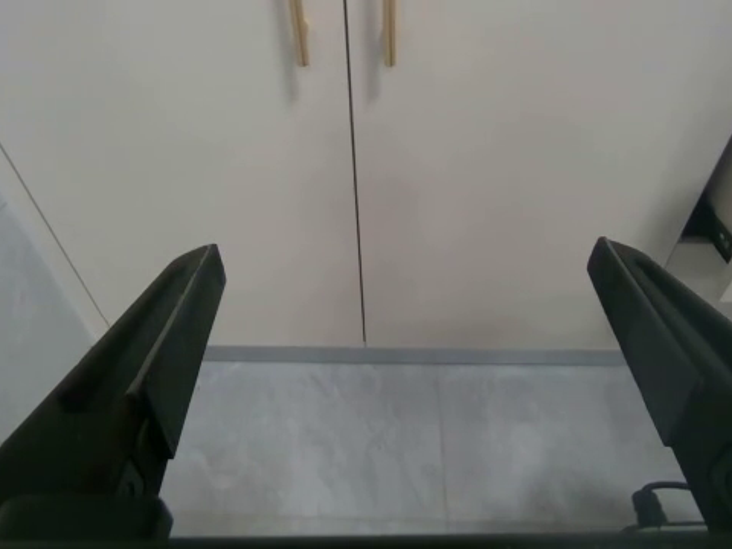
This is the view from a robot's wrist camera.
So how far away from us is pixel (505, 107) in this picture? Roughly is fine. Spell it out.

Fifty centimetres.

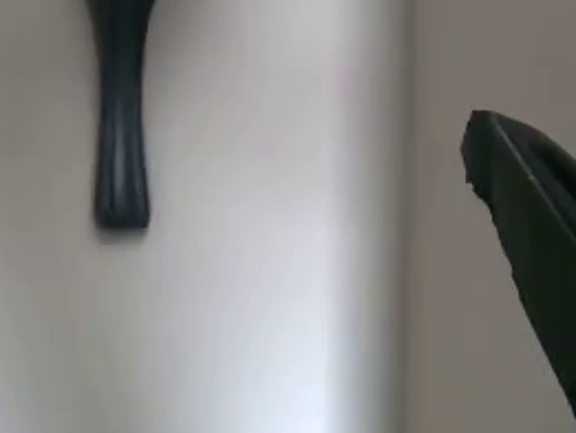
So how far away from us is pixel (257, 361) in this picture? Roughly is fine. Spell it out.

Thirty centimetres.

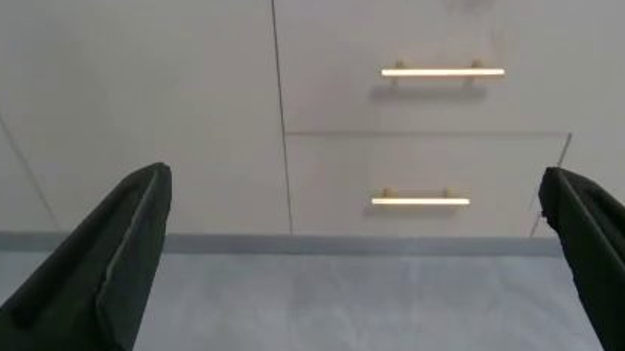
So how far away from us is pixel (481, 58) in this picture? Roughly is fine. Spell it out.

Sixty-one centimetres.

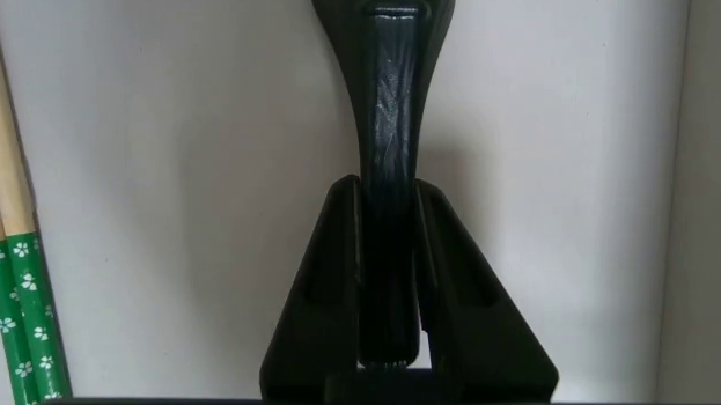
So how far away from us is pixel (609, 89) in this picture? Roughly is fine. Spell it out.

Fourteen centimetres.

